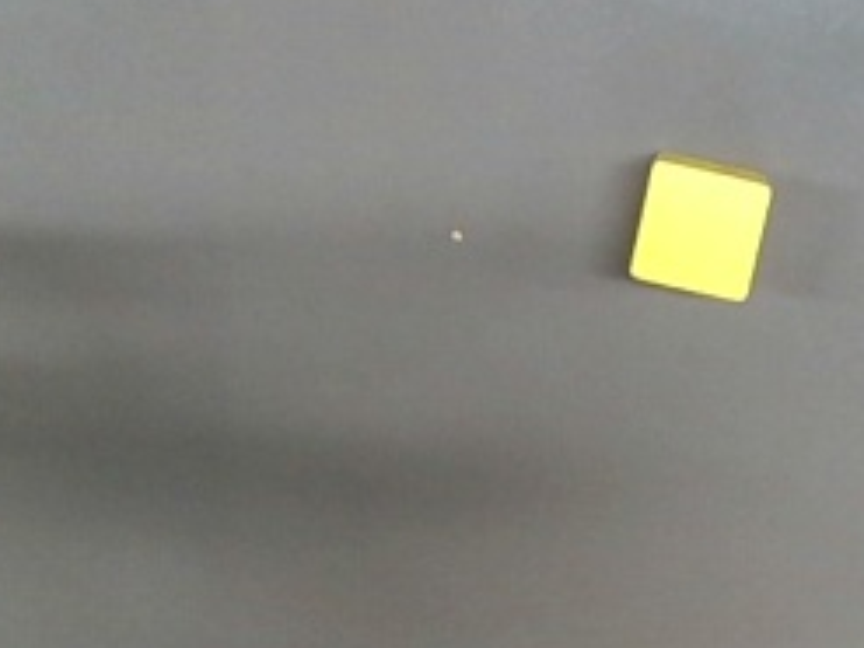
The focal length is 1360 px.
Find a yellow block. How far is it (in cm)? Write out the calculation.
Location: (704, 215)
Edge pixels: (688, 288), (716, 162)
Apparent size = sqrt((716 - 688)^2 + (288 - 162)^2) = 129 px
True size ≈ 5.2 cm
Distance from the camera = focal length * true size / apparent size = 1360 * 5.2 / 129 = 54.8 cm
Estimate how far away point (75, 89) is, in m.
0.60
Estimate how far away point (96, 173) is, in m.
0.61
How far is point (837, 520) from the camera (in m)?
0.63
